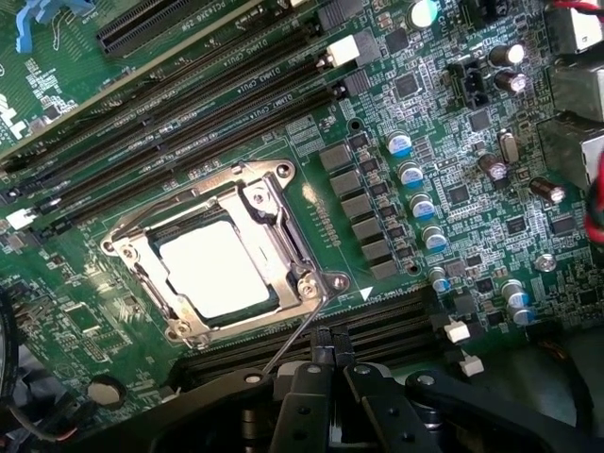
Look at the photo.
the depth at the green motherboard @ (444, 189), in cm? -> 14.3 cm
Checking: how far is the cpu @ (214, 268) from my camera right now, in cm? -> 16.3 cm
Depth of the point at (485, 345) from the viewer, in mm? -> 173 mm
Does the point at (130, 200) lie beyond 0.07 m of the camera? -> Yes
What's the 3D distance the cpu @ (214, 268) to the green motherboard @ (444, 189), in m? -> 0.101 m
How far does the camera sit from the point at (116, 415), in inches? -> 9.2 in
